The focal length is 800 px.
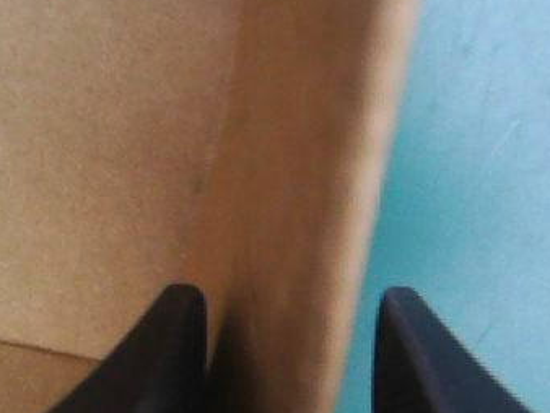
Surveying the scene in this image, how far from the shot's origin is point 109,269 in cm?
19.7

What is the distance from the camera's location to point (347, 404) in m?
0.21

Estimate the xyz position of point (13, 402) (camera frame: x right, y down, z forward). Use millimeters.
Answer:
(-62, 47, 199)

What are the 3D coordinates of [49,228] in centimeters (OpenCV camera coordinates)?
(-5.4, 0.5, 19.6)

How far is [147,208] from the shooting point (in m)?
0.19

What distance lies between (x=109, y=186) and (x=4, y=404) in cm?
5.8

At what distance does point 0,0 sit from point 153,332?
0.377ft

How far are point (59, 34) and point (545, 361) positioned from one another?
5.58 inches

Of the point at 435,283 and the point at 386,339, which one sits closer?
the point at 386,339

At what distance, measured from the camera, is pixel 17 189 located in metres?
0.19

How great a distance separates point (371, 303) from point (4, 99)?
10.2 cm

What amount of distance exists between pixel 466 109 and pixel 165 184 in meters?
0.07

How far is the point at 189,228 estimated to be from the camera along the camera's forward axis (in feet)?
0.64

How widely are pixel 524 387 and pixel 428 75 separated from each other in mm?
81

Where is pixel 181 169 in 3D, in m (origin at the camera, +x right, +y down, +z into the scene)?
(-0.022, -0.009, 0.191)

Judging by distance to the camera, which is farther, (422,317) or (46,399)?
(46,399)

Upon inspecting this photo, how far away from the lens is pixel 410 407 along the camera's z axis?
97 mm

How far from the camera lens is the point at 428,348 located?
100 mm

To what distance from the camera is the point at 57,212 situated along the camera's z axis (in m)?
0.20

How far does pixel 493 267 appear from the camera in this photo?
199mm
